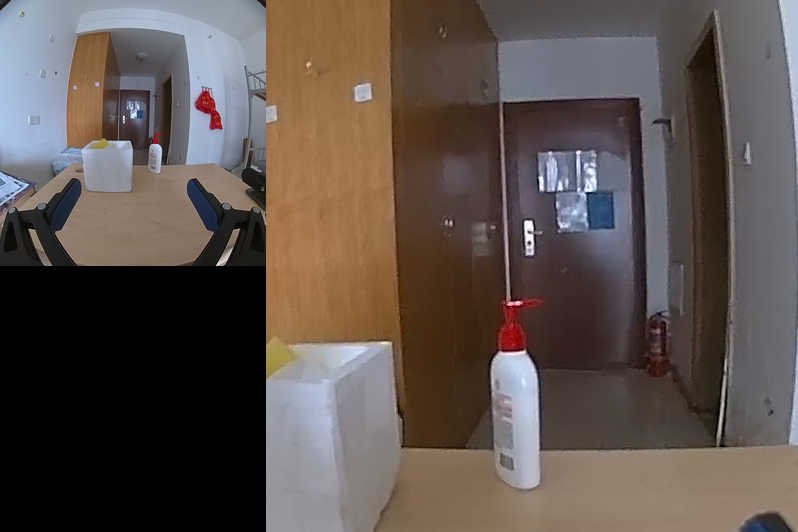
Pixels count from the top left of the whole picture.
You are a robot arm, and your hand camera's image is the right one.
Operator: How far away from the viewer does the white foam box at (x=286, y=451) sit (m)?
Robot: Around 0.417 m
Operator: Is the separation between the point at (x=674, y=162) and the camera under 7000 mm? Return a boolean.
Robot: True
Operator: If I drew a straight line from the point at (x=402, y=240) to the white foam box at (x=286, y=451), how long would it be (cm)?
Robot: Around 153.9 cm
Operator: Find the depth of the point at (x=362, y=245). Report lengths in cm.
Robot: Around 184.5 cm
